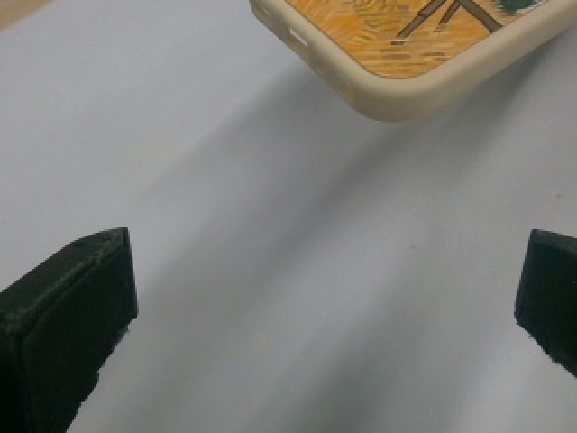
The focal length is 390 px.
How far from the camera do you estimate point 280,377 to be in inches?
6.10

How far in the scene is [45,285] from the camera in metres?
0.07

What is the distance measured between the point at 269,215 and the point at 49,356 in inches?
5.34

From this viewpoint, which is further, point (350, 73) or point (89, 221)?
point (89, 221)

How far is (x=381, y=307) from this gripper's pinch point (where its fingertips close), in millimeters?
66

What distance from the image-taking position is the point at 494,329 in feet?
0.51

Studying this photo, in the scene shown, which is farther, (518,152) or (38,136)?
(38,136)

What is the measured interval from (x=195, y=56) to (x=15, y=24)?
0.525 feet

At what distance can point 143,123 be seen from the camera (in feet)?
0.76

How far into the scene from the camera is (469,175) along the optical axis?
0.630ft

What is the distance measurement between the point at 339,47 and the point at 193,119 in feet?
0.48

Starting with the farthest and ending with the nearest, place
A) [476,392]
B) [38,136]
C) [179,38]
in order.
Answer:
[179,38] → [38,136] → [476,392]

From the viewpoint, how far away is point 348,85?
0.10 metres

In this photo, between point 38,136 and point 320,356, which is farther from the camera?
point 38,136

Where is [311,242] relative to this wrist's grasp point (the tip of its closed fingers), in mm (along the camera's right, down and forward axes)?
(0, 5, 69)

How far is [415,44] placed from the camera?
0.324 feet

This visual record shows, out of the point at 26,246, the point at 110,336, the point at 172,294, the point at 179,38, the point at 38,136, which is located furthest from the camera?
the point at 179,38

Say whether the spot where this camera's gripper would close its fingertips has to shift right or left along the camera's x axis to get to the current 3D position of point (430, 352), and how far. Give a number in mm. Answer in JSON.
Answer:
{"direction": "right", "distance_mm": 46}

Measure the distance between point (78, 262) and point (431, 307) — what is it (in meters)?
0.14

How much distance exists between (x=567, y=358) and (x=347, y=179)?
0.13 m

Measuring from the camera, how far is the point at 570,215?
0.18m

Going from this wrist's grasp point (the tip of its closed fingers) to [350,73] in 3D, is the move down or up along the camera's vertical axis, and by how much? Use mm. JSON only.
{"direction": "up", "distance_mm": 43}

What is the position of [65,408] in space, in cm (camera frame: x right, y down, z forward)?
(-3.7, 3.2, 6.5)

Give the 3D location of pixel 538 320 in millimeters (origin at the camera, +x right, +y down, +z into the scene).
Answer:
(54, 22, 83)

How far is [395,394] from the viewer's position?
148mm

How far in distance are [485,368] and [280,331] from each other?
8.1cm

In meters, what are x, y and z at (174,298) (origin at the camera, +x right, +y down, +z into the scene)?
(-0.051, 0.037, 0.176)
